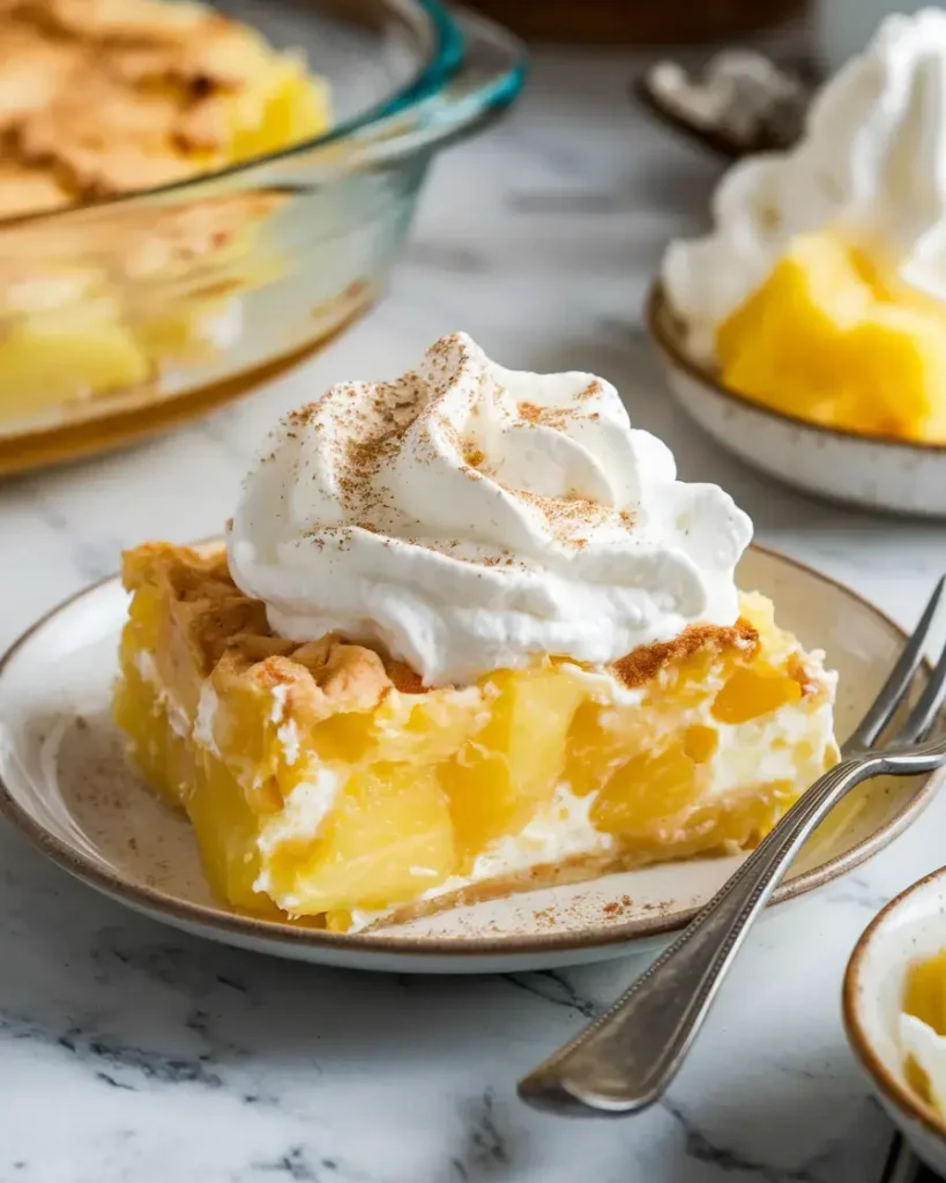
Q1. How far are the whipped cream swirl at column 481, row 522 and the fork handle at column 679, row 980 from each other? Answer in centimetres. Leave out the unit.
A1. 9.6

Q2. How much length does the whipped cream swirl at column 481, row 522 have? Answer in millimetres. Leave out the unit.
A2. 88

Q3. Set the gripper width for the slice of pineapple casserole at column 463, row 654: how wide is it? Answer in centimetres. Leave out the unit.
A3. 9.5

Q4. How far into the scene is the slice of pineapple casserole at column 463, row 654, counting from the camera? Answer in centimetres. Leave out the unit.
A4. 45.4

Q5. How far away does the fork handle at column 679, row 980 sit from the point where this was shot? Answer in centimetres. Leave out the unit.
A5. 40.4

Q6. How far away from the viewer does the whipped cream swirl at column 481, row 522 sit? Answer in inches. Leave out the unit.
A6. 18.3

